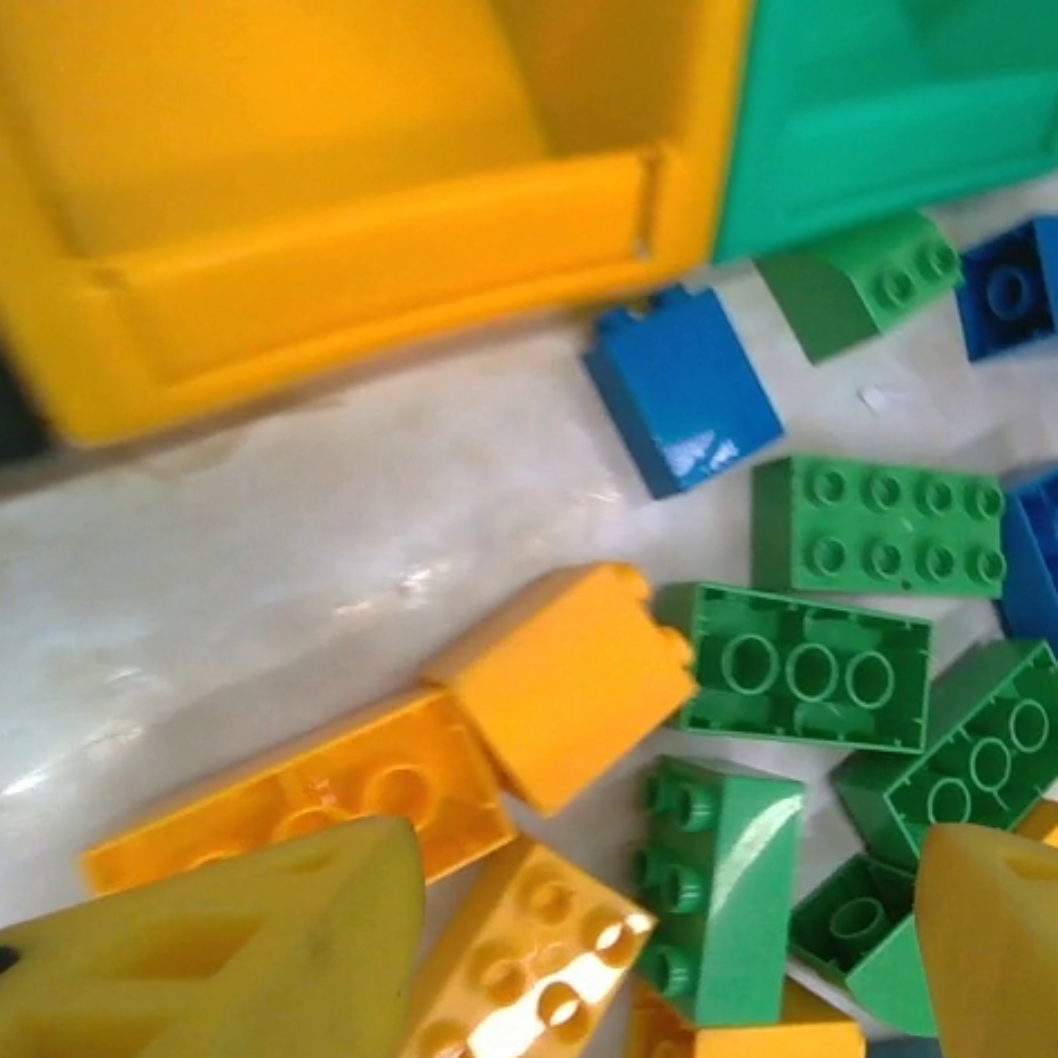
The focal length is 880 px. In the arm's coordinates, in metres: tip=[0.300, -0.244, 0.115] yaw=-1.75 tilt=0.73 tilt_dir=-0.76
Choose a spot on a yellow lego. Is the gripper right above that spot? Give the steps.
Yellow lego: at (571, 672)
Going straight down, the gripper lands at: (487, 779)
Offset right in the image ≈ 0.014 m
Offset up in the image ≈ 0.020 m
Image right, in the arm's axes = (cos(yaw), sin(yaw)) = (cos(-1.75), sin(-1.75)) = (-0.178, -0.984)
Image up, in the arm's axes = (-sin(yaw), cos(yaw)) = (0.984, -0.178)
Move = offset right · image right + offset up · image up = 0.014 · (-0.178, -0.984) + 0.020 · (0.984, -0.178) = (0.017, -0.017) m
New position = tip + move = (0.300, -0.244) + (0.017, -0.017) = (0.317, -0.261) m
Length of the move = √(0.017² + (-0.017)²) = 0.024 m
Lined up (within 0.02 m)? 0.024 ≥ 0.02, so no
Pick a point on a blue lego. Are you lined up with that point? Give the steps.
Blue lego: at (690, 408)
Going straight down, the gripper lands at: (487, 779)
Offset right in the image ≈ 0.045 m
Offset up in the image ≈ 0.078 m
Image right, in the arm's axes = (cos(yaw), sin(yaw)) = (cos(-1.75), sin(-1.75)) = (-0.178, -0.984)
Image up, in the arm's axes = (-sin(yaw), cos(yaw)) = (0.984, -0.178)
Move = offset right · image right + offset up · image up = 0.045 · (-0.178, -0.984) + 0.078 · (0.984, -0.178) = (0.069, -0.058) m
New position = tip + move = (0.300, -0.244) + (0.069, -0.058) = (0.369, -0.302) m
Length of the move = √(0.069² + (-0.058)²) = 0.090 m
Lined up (within 0.02 m)? 0.090 ≥ 0.02, so no
